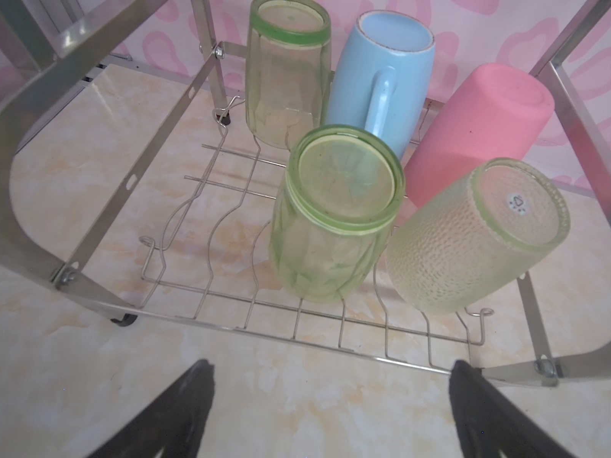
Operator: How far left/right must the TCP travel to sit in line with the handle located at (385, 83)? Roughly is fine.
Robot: Right: 4 centimeters.
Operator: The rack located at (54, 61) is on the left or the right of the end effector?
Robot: Left.
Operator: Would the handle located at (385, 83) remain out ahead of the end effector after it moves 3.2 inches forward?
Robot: Yes.
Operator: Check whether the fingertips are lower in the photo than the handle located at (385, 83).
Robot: Yes.
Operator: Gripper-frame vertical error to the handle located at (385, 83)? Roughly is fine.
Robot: Up: 9 centimeters.
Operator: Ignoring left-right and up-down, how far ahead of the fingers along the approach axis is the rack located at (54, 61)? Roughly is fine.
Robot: 8 centimeters.
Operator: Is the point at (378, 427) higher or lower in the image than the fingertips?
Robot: Lower.
